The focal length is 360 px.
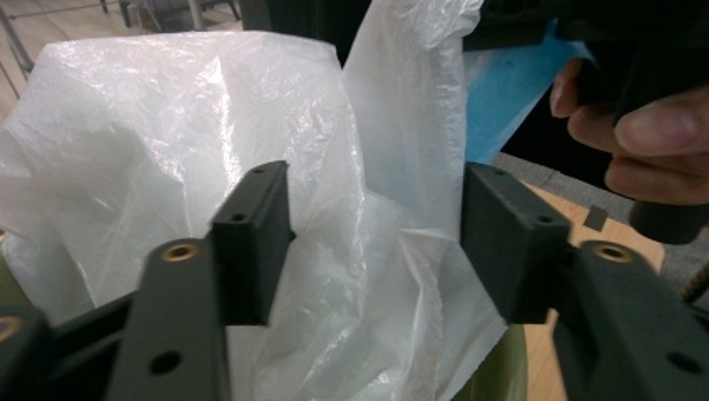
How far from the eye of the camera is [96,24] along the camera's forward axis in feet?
10.39

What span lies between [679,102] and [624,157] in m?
0.04

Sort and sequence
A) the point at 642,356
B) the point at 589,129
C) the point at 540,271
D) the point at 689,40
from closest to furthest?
the point at 642,356
the point at 540,271
the point at 689,40
the point at 589,129

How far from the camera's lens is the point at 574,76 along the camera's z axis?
0.14 metres

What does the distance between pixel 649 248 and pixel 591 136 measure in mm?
381

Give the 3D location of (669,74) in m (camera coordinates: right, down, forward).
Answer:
(0.096, -0.038, 0.109)

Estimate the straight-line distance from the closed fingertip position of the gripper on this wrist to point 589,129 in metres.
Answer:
0.10

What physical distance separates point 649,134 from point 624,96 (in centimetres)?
1.7

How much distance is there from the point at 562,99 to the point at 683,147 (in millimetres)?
48

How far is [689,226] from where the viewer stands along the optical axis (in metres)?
0.15

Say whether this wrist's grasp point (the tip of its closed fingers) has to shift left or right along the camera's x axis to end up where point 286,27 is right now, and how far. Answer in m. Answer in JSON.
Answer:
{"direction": "left", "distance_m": 0.319}

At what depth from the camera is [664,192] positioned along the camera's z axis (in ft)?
0.46

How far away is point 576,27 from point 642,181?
0.07 m

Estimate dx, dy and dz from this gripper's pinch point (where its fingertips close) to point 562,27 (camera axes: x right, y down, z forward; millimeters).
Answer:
(63, -52, 10)

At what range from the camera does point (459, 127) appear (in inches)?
3.96

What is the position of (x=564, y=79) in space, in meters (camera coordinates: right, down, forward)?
(0.084, -0.049, 0.145)

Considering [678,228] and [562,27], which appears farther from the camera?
[678,228]

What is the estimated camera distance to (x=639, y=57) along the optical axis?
0.11 m

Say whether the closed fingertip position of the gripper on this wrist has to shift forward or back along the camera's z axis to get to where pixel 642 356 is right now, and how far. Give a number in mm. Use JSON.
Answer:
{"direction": "back", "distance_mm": 59}

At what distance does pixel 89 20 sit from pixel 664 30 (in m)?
4.27

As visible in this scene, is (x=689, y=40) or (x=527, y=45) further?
(x=527, y=45)

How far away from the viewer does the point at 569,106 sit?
0.15 meters

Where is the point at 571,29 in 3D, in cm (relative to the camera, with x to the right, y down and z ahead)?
(7.0, -5.5, 11.6)

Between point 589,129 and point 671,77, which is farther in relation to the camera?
point 589,129

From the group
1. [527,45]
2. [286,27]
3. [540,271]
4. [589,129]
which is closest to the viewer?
[540,271]

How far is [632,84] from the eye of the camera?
0.383 ft

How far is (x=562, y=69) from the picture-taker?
14.2 cm
